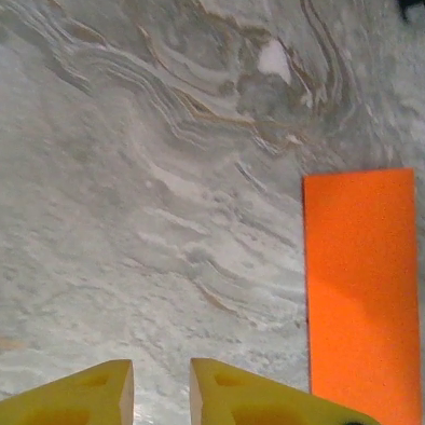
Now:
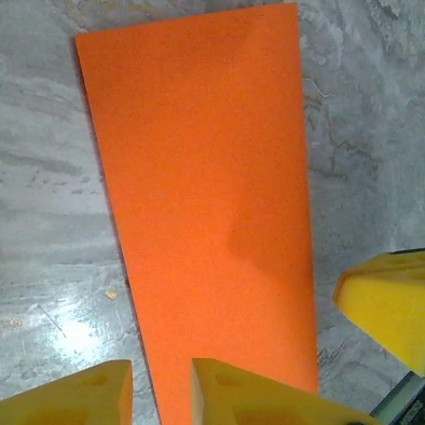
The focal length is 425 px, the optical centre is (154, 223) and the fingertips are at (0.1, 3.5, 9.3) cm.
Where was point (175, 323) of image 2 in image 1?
[329, 358]
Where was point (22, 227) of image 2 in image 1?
[266, 270]
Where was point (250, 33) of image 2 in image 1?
[385, 183]
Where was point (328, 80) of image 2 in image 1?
out of view
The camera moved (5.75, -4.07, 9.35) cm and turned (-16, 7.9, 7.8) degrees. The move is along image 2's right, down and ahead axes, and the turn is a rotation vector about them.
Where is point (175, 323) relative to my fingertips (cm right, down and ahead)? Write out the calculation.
Same point in image 1: (329, 358)
Lens distortion: small
Corrected for the turn = (329, 358) rotated by (16, -7.9, -7.8) degrees = (266, 213)
Parallax in y = 213 - 323 = -110 px
Pixels from centre = 213 - 223 = -10 px
Depth = (focal length × move down - pixels from centre × move ahead) / parallax = (425 × (-4.07) - (-10) × 9.35) / (-110) = (-1729.75 - (-93.5)) / (-110) = -1636.25 / (-110) = 14.9 cm
Right of the camera = (x - centre x) × depth / focal length = (175 - 154) × 14.9 / 425 = 0.7 cm
Down from the camera = (y - centre y) × depth / focal length = (323 - 223) × 14.9 / 425 = 3.5 cm
From the fingertips = (right, down, depth) - fingertips = (0.7, 3.5, 14.9) - (0.1, 3.5, 9.3) = (0.6, 0.0, 5.6) cm
Is that point where the fingertips would close? no
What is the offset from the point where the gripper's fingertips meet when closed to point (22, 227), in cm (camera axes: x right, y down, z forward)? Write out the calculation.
Same point in image 1: (266, 270)
Lens distortion: small
Corrected for the turn = (266, 270) rotated by (16, -7.9, -7.8) degrees = (203, 139)
Parallax in x = 203 - 22 = 181 px
Pixels from centre = 203 - 154 = 49 px
Depth = (focal length × move right - pixels from centre × move ahead) / parallax = (425 × 5.75 - 49 × 9.35) / 181 = (2443.75 - 458.15) / 181 = 1985.6 / 181 = 11.0 cm
Right of the camera = (x - centre x) × depth / focal length = (22 - 154) × 11.0 / 425 = -3.4 cm
Down from the camera = (y - centre y) × depth / focal length = (227 - 223) × 11.0 / 425 = 0.1 cm
From the fingertips = (right, down, depth) - fingertips = (-3.4, 0.1, 11.0) - (0.1, 3.5, 9.3) = (-3.5, -3.4, 1.7) cm
Is that point where the fingertips would close? no
